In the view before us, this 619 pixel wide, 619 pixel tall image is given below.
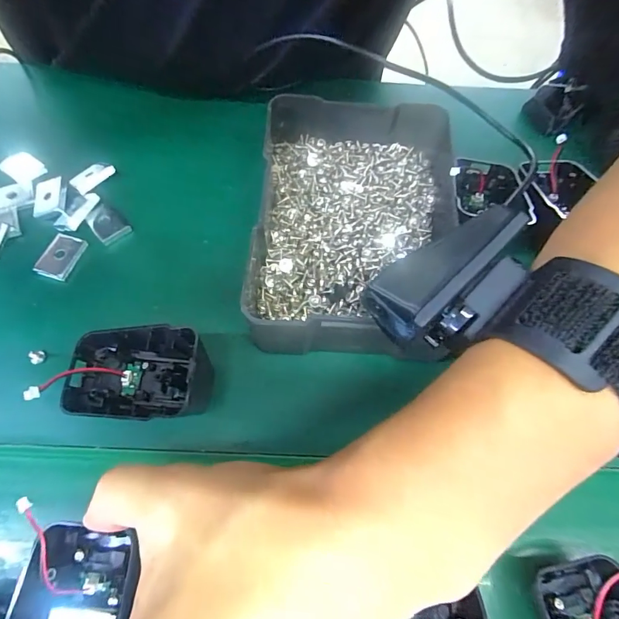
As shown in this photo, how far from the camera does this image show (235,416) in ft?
0.71

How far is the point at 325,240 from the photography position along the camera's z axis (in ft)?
0.83

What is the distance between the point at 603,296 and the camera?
11.4 cm

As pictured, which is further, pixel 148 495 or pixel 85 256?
pixel 85 256

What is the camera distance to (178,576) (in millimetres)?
112

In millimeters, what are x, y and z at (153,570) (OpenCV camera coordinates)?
(-47, 78, 119)

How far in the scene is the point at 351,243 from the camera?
9.88 inches

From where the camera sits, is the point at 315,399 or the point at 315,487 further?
the point at 315,399

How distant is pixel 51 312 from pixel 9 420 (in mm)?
63

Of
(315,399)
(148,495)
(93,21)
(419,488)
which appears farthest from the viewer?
(93,21)

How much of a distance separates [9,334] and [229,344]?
12.5cm

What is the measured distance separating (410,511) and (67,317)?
0.724ft

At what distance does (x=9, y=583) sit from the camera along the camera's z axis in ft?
0.62

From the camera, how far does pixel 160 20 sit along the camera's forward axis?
0.774 ft

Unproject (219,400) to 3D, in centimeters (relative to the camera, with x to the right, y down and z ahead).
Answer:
(-5.0, 5.0, 21.8)

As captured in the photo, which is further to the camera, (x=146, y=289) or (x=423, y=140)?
(x=423, y=140)

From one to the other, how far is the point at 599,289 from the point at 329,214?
0.556 feet

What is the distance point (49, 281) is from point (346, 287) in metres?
0.18

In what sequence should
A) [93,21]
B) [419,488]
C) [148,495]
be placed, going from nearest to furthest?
[419,488], [148,495], [93,21]

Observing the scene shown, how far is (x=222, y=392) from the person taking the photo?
21.9 cm

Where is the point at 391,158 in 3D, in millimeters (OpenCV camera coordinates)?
(54, -99, 262)

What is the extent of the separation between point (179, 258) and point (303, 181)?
95 millimetres

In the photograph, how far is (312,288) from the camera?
0.773 ft
